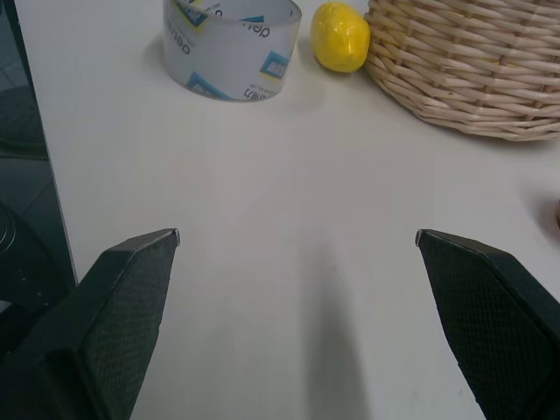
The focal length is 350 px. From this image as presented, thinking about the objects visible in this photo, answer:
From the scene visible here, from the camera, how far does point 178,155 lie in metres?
0.19

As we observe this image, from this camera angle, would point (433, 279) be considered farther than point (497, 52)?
No

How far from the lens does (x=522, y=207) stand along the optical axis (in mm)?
216

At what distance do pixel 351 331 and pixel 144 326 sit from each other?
0.288 ft

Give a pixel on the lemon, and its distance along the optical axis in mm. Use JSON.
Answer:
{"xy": [340, 36], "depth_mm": 264}

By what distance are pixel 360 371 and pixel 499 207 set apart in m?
0.15

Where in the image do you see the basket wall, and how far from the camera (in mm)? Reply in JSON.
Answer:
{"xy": [472, 71], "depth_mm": 232}

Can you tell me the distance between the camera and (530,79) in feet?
0.73

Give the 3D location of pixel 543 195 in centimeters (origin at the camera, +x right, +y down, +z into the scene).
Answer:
(18.3, -0.9, 23.1)

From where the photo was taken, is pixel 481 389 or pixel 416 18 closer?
pixel 481 389

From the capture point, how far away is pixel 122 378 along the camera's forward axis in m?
0.07

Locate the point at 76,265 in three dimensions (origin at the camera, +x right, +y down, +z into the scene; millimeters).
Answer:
(-79, 22, 136)

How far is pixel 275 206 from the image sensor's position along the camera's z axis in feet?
0.58

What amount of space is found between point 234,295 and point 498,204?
0.18 meters

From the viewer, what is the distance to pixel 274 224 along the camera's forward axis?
0.552 ft

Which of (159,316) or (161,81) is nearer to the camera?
(159,316)

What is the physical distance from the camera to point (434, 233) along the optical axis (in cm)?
9.7

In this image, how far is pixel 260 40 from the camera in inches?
8.25

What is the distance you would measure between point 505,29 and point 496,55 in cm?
1.5
